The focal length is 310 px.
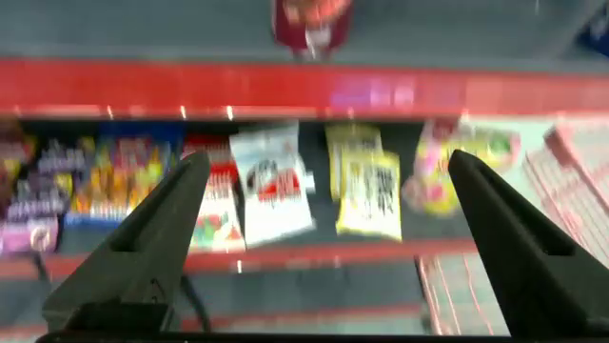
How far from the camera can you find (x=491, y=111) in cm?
28.6

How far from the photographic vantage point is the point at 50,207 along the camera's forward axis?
0.591m

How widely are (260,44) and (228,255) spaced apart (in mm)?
440

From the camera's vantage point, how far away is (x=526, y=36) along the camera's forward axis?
0.995ft

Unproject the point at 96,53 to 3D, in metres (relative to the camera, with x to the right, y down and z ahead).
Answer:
(-0.156, -0.090, 0.237)

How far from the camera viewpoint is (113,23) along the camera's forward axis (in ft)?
0.860

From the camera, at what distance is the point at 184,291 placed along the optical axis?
0.906 metres

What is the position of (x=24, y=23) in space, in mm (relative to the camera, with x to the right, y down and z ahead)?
(-225, -121, 253)

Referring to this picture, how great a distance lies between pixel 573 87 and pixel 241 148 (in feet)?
1.714

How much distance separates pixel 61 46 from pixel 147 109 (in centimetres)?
7.5

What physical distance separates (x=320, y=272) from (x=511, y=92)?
809mm

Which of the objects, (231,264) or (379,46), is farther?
(231,264)

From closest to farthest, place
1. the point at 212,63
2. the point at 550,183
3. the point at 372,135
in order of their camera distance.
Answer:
1. the point at 212,63
2. the point at 550,183
3. the point at 372,135

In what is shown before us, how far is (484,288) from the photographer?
1060 mm

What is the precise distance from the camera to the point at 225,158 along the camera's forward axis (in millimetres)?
655

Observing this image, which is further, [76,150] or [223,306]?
[223,306]

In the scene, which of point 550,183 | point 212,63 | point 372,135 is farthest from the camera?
point 372,135

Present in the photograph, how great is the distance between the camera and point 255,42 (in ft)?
0.850

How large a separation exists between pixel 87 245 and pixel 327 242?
0.447m

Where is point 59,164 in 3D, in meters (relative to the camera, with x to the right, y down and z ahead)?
(-0.500, -0.017, 0.641)

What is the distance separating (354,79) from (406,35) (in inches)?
2.94

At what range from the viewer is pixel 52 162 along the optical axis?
2.114 feet
